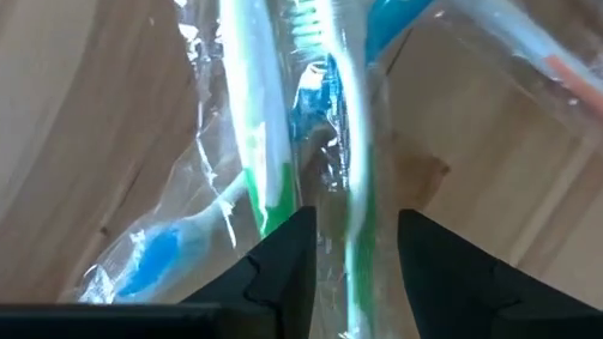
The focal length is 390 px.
Query: Is the spot at pixel (528, 266) less than 28cm away from where the picture was taken? True or false?
Result: true
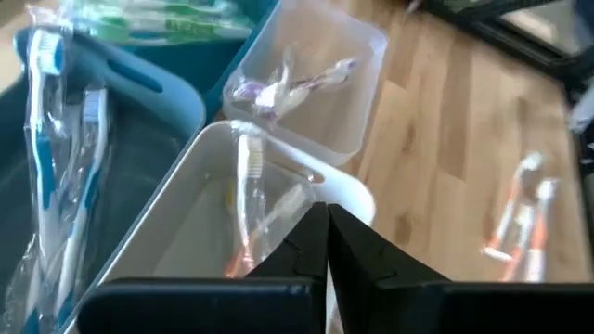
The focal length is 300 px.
Query: Is the spot at pixel (56, 186) less than 14cm away from where the picture was taken? True or false?
Result: false
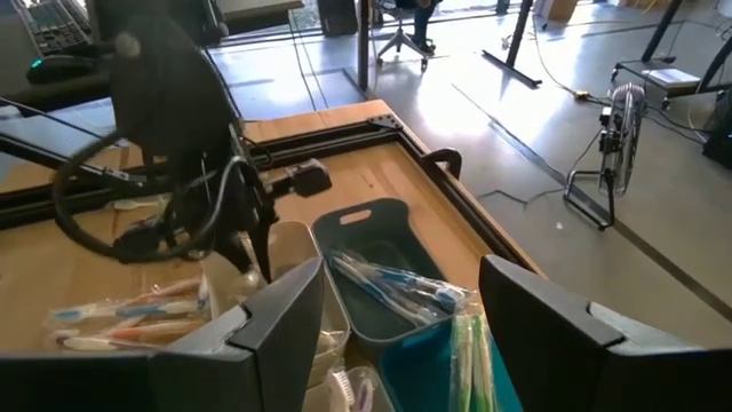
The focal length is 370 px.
Query: Is the spot at pixel (644, 296) less than 60cm away from where the picture was taken? True or false?
Result: false
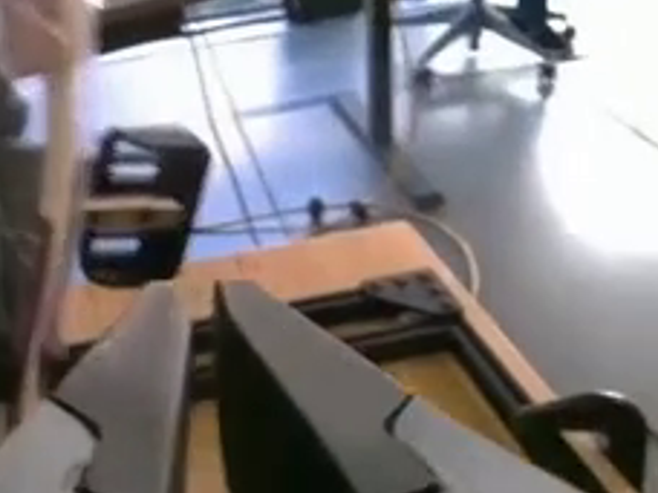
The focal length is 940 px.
Query: Is the spot at pixel (76, 451) less than 14cm away from where the picture was taken? True or false?
Result: true
